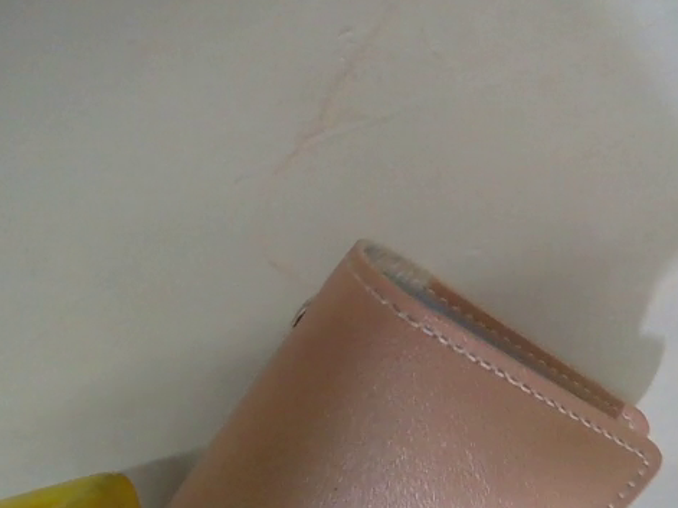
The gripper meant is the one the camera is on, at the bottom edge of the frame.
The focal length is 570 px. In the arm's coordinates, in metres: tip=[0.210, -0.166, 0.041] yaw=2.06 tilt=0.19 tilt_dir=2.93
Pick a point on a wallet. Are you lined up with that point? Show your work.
Wallet: pixel (406, 482)
Going straight down, the gripper lands at: (420, 495)
Gap right in the picture ≈ -0.002 m
Gap up in the picture ≈ 0.002 m
Picture right, in the arm's axes = (cos(yaw), sin(yaw)) = (cos(2.06), sin(2.06)) = (-0.470, 0.883)
Picture up, in the arm's axes = (-sin(yaw), cos(yaw)) = (-0.883, -0.470)
Move = gap right × picture right + gap up × picture up = -0.002 × (-0.470, 0.883) + 0.002 × (-0.883, -0.470) = (-0.001, -0.003) m
Goal = tip + move = (0.210, -0.166) + (-0.001, -0.003) = (0.209, -0.169) m
Distance to move = √((-0.001)² + (-0.003)²) = 0.003 m
Lined up (within 0.02 m)? 0.003 < 0.02, so yes
